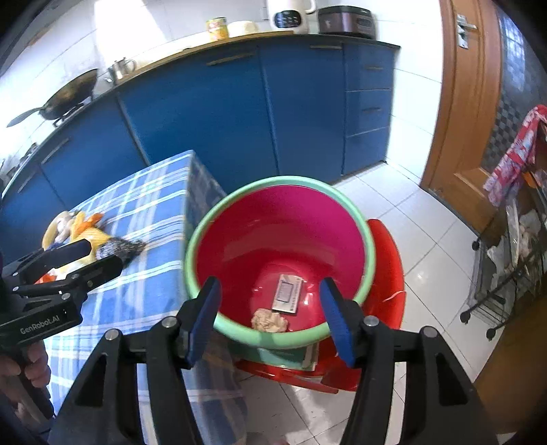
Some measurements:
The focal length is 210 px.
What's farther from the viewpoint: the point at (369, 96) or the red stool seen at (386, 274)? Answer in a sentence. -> Between the red stool seen at (386, 274) and the point at (369, 96), the one that lies farther from the camera is the point at (369, 96).
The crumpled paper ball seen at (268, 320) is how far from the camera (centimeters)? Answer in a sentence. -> The z-distance from the camera to the crumpled paper ball seen at (268, 320) is 38.5 cm.
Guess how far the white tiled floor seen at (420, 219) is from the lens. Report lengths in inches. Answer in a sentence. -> The white tiled floor seen at (420, 219) has a depth from the camera of 34.4 in.
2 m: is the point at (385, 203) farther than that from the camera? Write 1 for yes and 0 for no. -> 0
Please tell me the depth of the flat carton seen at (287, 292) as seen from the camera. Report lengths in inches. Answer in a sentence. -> The distance between the lens and the flat carton seen at (287, 292) is 17.6 in.
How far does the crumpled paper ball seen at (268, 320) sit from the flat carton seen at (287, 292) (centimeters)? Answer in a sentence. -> Measured point to point, the flat carton seen at (287, 292) and the crumpled paper ball seen at (268, 320) are 8.3 cm apart.
